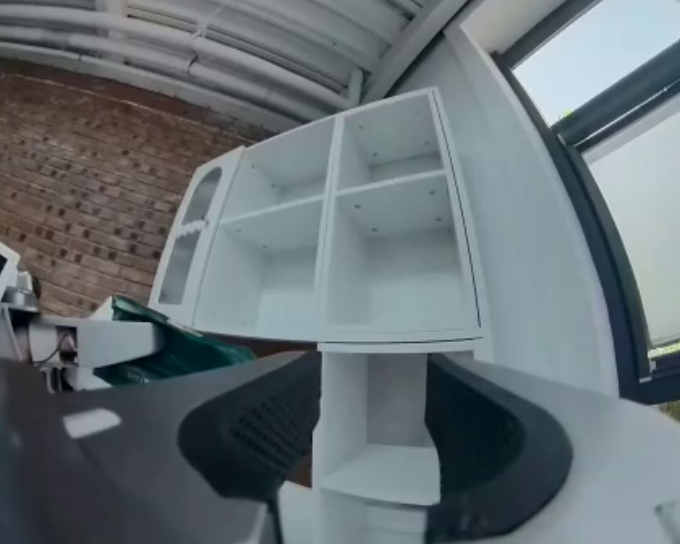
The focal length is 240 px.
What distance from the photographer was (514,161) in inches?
19.41

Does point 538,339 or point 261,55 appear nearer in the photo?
point 538,339

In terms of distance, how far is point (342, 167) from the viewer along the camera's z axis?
1.927 feet

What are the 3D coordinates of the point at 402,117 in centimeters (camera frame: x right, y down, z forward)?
(17.5, -44.8, 60.4)

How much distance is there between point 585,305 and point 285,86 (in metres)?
1.531

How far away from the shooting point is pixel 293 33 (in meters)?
1.060

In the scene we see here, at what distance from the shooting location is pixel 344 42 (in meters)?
1.100

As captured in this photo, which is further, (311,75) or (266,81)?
(311,75)

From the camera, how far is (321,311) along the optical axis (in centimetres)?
46.6

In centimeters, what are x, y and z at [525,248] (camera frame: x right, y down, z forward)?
(41.5, -4.1, 45.6)

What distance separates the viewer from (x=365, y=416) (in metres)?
0.573

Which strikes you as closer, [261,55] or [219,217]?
[219,217]

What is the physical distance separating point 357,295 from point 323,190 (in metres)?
0.481

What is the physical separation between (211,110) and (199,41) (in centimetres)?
46.9

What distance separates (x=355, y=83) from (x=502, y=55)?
0.885 m

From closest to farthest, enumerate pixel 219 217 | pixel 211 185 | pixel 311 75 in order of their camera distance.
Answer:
pixel 219 217
pixel 211 185
pixel 311 75

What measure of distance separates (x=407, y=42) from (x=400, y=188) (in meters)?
1.128

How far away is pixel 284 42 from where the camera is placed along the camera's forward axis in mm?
1128

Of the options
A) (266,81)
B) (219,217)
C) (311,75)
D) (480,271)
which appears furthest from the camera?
(311,75)

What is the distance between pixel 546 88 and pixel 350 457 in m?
1.482

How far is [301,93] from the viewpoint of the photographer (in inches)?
46.37

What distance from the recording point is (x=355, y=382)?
0.542m

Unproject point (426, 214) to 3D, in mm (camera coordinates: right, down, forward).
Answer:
(219, -143, 580)
